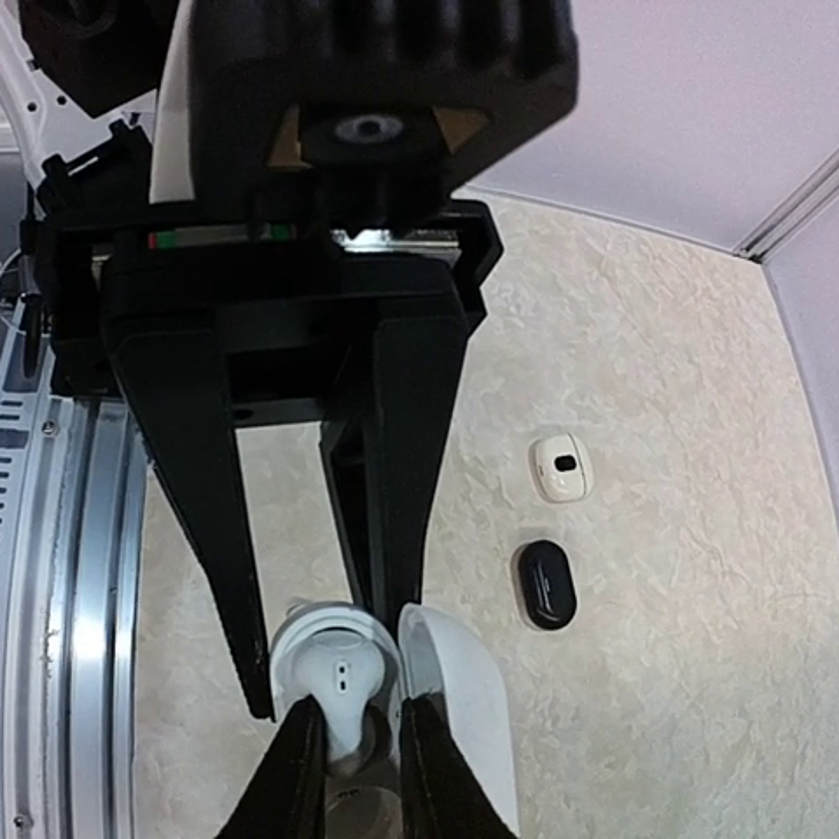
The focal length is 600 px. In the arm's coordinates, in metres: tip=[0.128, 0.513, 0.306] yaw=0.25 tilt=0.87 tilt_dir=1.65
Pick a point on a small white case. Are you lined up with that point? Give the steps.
Small white case: at (561, 469)
Where the gripper would land, going straight down: (361, 724)
Error right in the picture ≈ 0.225 m
Error up in the picture ≈ 0.154 m
Picture right, in the arm's axes = (cos(yaw), sin(yaw)) = (cos(0.25), sin(0.25)) = (0.969, 0.247)
Picture up, in the arm's axes = (-sin(yaw), cos(yaw)) = (-0.247, 0.969)
Move = error right × picture right + error up × picture up = 0.225 × (0.969, 0.247) + 0.154 × (-0.247, 0.969) = (0.180, 0.205) m
Target = tip + move = (0.128, 0.513) + (0.180, 0.205) = (0.308, 0.718) m
Distance to move = √(0.180² + 0.205²) = 0.273 m
Lined up (within 0.02 m)? 0.273 ≥ 0.02, so no
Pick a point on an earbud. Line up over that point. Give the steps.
Earbud: at (338, 673)
Where the gripper would land, going straight down: (361, 724)
Error right in the picture ≈ -0.004 m
Error up in the picture ≈ 0.009 m
Picture right, in the arm's axes = (cos(yaw), sin(yaw)) = (cos(0.25), sin(0.25)) = (0.969, 0.247)
Picture up, in the arm's axes = (-sin(yaw), cos(yaw)) = (-0.247, 0.969)
Move = error right × picture right + error up × picture up = -0.004 × (0.969, 0.247) + 0.009 × (-0.247, 0.969) = (-0.006, 0.008) m
Target = tip + move = (0.128, 0.513) + (-0.006, 0.008) = (0.122, 0.521) m
Distance to move = √((-0.006)² + 0.008²) = 0.010 m
Lined up before the move (within 0.02 m)? 0.010 < 0.02, so yes
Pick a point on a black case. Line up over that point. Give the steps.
Black case: at (546, 582)
Where the gripper would land, going straight down: (361, 724)
Error right in the picture ≈ 0.195 m
Error up in the picture ≈ 0.063 m
Picture right, in the arm's axes = (cos(yaw), sin(yaw)) = (cos(0.25), sin(0.25)) = (0.969, 0.247)
Picture up, in the arm's axes = (-sin(yaw), cos(yaw)) = (-0.247, 0.969)
Move = error right × picture right + error up × picture up = 0.195 × (0.969, 0.247) + 0.063 × (-0.247, 0.969) = (0.173, 0.109) m
Target = tip + move = (0.128, 0.513) + (0.173, 0.109) = (0.301, 0.622) m
Distance to move = √(0.173² + 0.109²) = 0.204 m
Lined up before the move (within 0.02 m)? 0.204 ≥ 0.02, so no
